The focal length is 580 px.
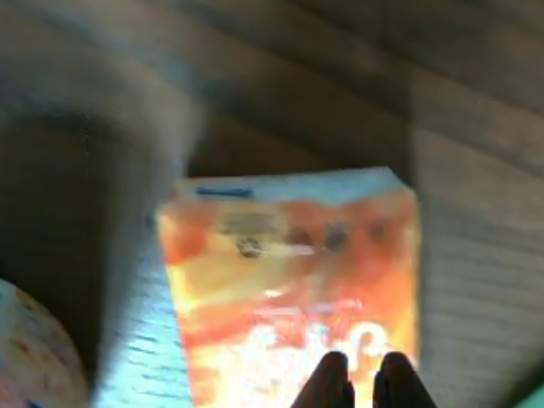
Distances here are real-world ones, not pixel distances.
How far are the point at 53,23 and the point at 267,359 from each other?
86mm

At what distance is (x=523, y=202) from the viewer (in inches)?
5.76

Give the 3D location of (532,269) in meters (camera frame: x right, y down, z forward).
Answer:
(0.072, 0.018, 0.152)

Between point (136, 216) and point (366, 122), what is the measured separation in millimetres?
60

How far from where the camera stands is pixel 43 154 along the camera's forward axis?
14.0 cm

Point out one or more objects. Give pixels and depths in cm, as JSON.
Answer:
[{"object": "small orange carton", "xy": [294, 278], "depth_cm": 11.5}]

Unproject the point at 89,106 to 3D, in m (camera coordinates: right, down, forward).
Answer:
(-0.041, -0.022, 0.138)

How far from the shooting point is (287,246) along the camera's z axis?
115 millimetres

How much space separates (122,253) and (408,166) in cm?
7.4

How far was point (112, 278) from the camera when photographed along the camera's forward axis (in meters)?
0.149

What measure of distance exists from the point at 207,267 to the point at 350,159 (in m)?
0.047

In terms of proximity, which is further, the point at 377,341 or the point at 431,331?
the point at 431,331

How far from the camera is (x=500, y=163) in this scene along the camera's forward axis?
0.143 m

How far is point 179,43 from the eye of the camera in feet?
0.439

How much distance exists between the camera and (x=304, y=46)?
5.30 inches

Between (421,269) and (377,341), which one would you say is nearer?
(377,341)

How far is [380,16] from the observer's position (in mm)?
133
